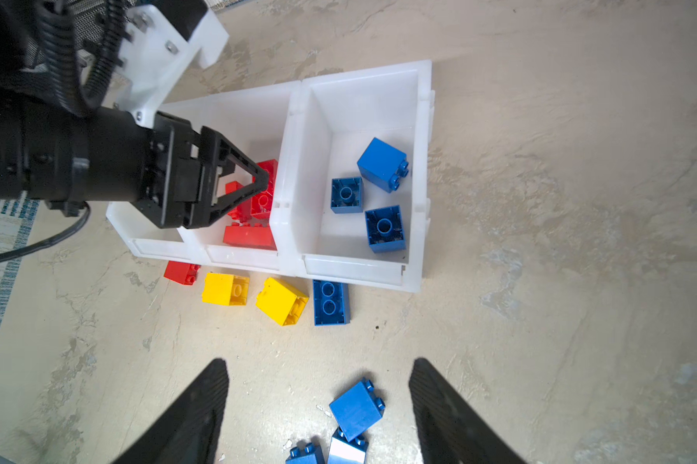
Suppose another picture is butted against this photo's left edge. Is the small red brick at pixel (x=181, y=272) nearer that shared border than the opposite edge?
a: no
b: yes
b: yes

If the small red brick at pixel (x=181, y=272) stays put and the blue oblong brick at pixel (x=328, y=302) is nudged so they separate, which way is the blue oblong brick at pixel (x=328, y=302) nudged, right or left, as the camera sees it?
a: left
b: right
b: right

